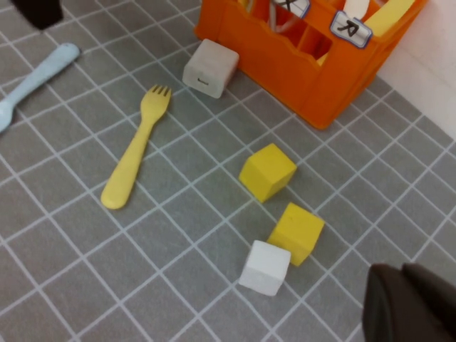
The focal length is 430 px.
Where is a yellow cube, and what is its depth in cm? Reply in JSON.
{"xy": [268, 170], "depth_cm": 40.0}
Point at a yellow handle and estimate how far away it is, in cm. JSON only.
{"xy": [117, 189], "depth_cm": 38.8}
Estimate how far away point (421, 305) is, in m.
0.093
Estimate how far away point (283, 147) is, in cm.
46.8
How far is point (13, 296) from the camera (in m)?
0.330
